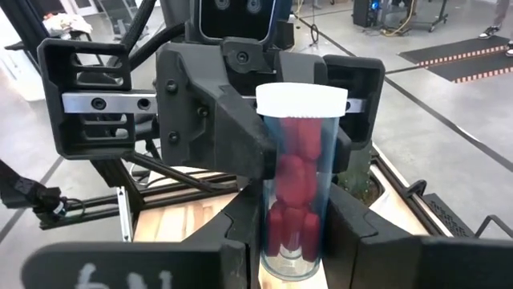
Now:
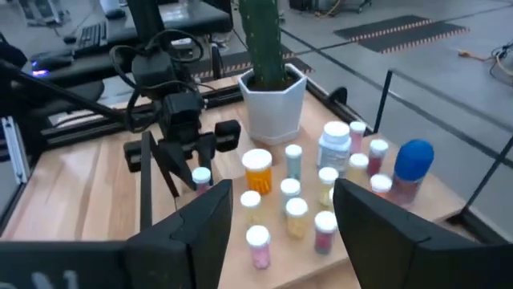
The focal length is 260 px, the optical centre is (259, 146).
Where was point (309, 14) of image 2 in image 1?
[373, 32]
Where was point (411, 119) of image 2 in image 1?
[487, 167]
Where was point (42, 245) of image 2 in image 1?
on the gripper
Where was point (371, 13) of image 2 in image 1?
[445, 32]
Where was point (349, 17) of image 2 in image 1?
[419, 36]
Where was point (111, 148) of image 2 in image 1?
[197, 215]
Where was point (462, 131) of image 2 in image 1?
out of view
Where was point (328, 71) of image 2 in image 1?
[391, 99]
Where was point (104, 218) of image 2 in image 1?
out of view
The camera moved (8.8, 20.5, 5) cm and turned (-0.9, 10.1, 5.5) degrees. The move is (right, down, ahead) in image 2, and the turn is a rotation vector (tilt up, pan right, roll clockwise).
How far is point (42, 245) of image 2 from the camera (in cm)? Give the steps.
In image 1: it moves with the camera, so can't triangulate
Estimated depth ~ 3.6 cm
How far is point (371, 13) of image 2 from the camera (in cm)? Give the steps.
In image 1: (445, 32)
Lens distortion: small
Without the rotation = (445, 32) rotated by (0.9, -10.1, -5.5) degrees = (374, 25)
Shift in y = 25 - 13 = 12 px
Pixels from centre = 25 - 146 = -121 px
Depth = (focal length * move down - pixels from centre * move ahead) / shift = (260 * 20.5 - (-121) * 5) / 12 = (5330 - (-605)) / 12 = 5935 / 12 = 494.6 cm
